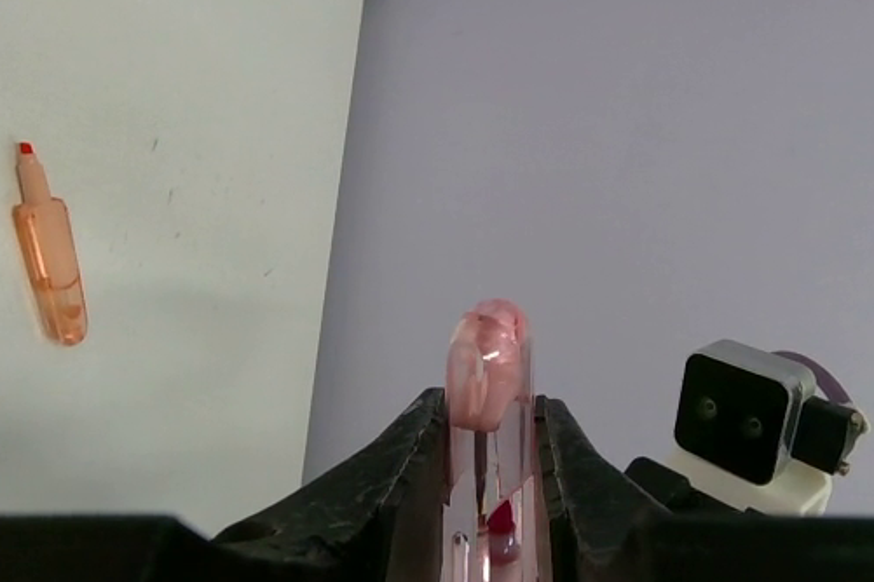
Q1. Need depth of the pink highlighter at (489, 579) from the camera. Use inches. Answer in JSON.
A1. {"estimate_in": 5.6}

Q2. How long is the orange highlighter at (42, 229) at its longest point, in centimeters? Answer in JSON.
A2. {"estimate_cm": 11.3}

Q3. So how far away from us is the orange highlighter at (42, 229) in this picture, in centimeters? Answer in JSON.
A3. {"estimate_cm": 36.1}

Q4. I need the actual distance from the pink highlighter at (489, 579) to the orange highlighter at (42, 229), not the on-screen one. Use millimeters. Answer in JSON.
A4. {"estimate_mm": 347}

